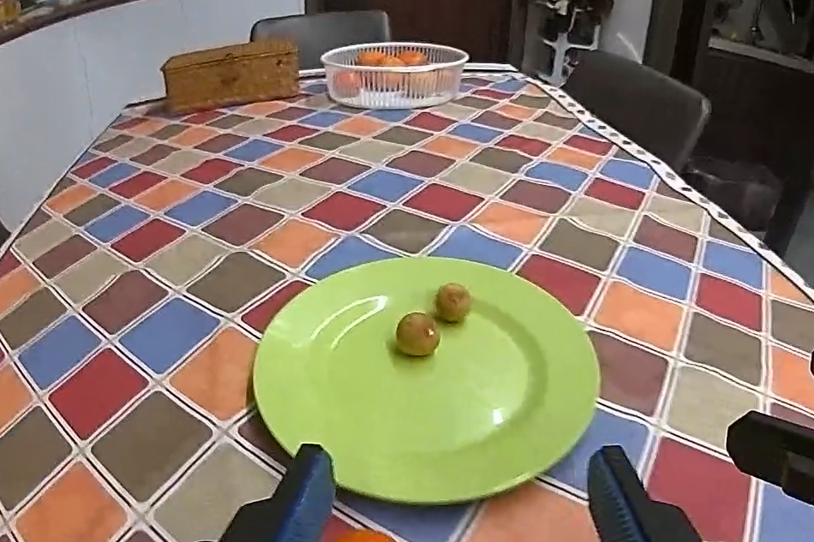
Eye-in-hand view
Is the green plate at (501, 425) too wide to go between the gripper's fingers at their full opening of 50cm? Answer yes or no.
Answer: No
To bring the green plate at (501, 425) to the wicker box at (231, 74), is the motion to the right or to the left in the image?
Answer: Left
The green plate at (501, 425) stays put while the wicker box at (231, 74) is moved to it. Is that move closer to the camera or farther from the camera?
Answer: Closer
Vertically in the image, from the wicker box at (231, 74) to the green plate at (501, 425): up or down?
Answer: Down
